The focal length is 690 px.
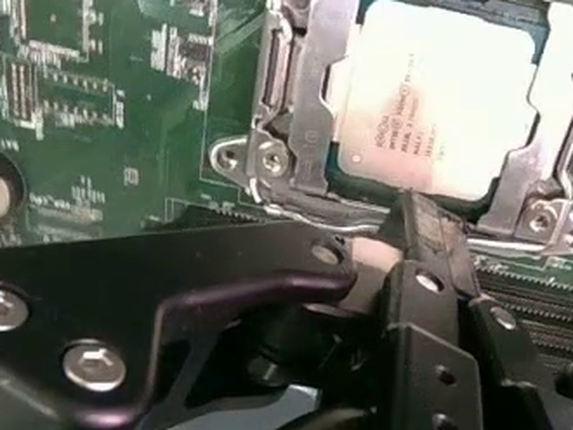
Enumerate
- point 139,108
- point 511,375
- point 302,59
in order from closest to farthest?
point 511,375
point 302,59
point 139,108

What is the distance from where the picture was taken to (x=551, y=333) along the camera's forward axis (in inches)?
7.50

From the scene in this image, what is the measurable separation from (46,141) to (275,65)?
0.069 meters

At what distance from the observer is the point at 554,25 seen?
0.150m

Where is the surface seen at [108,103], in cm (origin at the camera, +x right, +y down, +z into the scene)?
(-4.5, -2.8, 18.6)

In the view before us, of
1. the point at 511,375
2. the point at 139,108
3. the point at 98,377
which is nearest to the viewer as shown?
the point at 98,377

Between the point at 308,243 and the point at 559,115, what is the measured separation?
0.081m

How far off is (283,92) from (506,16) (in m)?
0.054

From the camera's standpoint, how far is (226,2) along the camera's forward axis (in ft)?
0.553

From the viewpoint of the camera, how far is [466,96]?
0.159 metres

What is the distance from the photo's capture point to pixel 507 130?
16.2 cm

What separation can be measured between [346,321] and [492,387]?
25 millimetres

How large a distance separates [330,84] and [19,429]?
116 millimetres

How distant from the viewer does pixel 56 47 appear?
18.2 cm

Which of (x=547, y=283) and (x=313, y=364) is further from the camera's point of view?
(x=547, y=283)

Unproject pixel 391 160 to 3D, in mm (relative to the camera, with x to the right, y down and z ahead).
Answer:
(26, -13, 170)

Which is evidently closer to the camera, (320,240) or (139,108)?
(320,240)

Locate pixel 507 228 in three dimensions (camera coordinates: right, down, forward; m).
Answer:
(0.058, 0.003, 0.174)

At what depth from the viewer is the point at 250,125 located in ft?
0.592

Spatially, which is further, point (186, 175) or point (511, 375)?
point (186, 175)

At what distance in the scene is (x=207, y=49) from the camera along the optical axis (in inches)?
6.86

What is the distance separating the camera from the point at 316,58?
163 millimetres

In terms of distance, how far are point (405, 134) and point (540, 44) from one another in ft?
0.122
